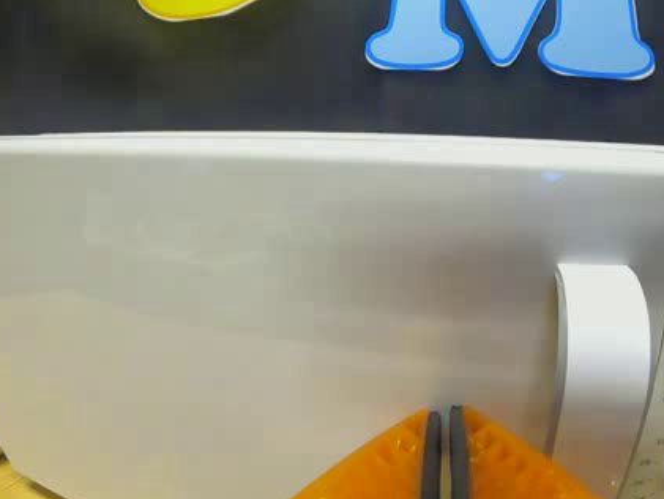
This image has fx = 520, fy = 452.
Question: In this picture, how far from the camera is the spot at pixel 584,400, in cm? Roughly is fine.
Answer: 11 cm

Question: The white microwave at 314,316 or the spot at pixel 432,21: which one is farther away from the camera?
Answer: The spot at pixel 432,21

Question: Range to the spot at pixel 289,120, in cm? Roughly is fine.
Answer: 58 cm

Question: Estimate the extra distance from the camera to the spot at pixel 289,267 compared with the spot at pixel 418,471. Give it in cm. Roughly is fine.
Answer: 3 cm

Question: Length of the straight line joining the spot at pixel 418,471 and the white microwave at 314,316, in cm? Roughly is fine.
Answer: 5 cm

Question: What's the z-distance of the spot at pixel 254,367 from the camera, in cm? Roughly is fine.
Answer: 15 cm

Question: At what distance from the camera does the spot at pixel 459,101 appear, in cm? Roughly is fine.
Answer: 52 cm

